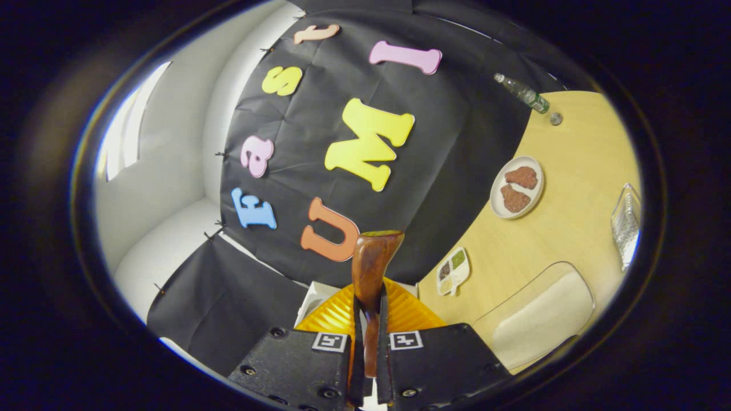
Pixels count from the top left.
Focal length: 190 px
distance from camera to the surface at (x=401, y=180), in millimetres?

Maybe 713 millimetres.

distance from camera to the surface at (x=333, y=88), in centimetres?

About 61.4 centimetres from the camera.

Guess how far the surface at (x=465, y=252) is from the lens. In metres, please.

That's 0.565 metres.

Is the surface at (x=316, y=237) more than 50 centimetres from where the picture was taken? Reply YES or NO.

YES

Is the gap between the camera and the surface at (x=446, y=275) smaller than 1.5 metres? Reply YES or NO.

YES

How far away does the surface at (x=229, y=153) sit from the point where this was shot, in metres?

Maybe 0.859 metres.

